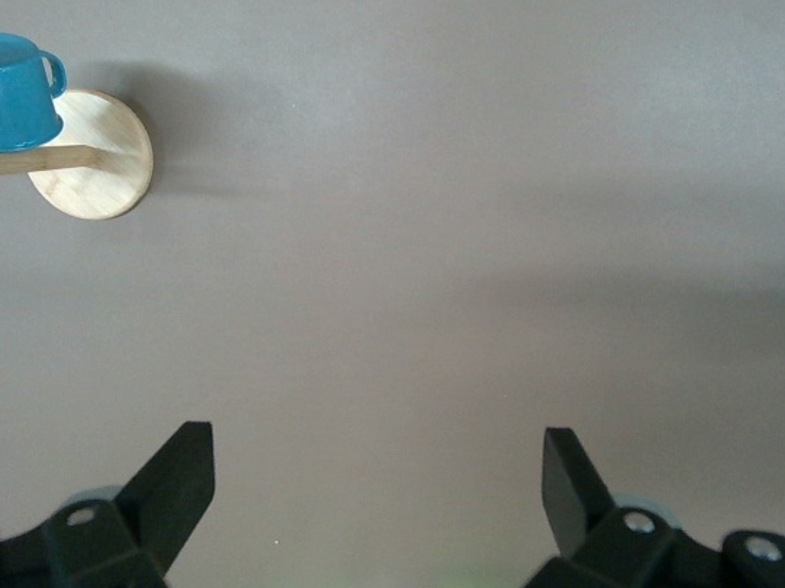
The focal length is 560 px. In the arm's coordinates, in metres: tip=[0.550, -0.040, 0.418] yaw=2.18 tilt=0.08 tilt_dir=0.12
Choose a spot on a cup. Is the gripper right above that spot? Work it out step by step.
Cup: at (2, 91)
Going straight down, the gripper lands at: (419, 243)
Error right in the picture ≈ -0.303 m
Error up in the picture ≈ 0.141 m
Picture right, in the arm's axes = (cos(yaw), sin(yaw)) = (cos(2.18), sin(2.18)) = (-0.572, 0.820)
Picture up, in the arm's axes = (-sin(yaw), cos(yaw)) = (-0.820, -0.572)
Move = error right * picture right + error up * picture up = -0.303 * (-0.572, 0.820) + 0.141 * (-0.820, -0.572) = (0.058, -0.329) m
Goal = tip + move = (0.550, -0.040) + (0.058, -0.329) = (0.608, -0.369) m
Length of the move = sqrt(0.058^2 + (-0.329)^2) = 0.334 m
Lined up (within 0.02 m)? 0.334 >= 0.02, so no
